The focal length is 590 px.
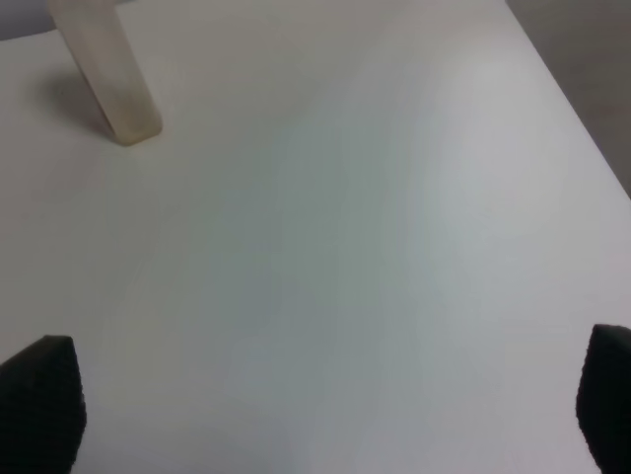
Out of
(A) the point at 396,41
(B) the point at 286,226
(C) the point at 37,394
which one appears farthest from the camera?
(A) the point at 396,41

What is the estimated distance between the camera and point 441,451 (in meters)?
0.33

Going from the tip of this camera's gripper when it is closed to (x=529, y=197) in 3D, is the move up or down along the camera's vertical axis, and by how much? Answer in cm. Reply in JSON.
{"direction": "up", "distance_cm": 6.2}

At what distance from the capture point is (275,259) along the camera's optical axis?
0.41 metres

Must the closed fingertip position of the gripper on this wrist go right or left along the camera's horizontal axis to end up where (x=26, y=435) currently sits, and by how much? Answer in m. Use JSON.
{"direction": "left", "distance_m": 0.052}

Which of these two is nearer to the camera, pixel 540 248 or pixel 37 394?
pixel 37 394

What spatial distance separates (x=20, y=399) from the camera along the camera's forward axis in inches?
3.82

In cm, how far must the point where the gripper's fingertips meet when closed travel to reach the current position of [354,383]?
24.1

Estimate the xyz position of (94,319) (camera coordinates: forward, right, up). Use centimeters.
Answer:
(39.5, -14.5, -5.2)

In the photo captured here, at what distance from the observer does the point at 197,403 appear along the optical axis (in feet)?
1.16

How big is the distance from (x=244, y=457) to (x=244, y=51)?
0.38m

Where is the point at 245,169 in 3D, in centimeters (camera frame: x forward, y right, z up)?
(47.1, -5.4, 5.7)

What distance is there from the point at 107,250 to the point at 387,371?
0.22 meters

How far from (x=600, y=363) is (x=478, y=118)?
40.2 cm

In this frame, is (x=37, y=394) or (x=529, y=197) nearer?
(x=37, y=394)

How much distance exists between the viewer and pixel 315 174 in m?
0.46

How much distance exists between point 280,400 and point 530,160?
263 millimetres

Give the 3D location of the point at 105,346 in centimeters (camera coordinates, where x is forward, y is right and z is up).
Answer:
(38.1, -13.2, -6.7)

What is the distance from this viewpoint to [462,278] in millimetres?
394

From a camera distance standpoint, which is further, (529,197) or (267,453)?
(529,197)

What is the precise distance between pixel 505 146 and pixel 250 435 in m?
0.29

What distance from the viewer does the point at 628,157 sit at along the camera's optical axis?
753mm

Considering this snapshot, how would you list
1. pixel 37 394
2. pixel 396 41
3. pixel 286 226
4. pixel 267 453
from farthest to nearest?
pixel 396 41 → pixel 286 226 → pixel 267 453 → pixel 37 394

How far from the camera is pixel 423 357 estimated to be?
36.1cm

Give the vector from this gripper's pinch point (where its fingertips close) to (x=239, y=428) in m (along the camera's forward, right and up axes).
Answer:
(0.223, -0.047, -0.077)

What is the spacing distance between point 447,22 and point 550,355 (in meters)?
0.35

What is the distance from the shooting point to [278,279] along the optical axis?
40.4cm
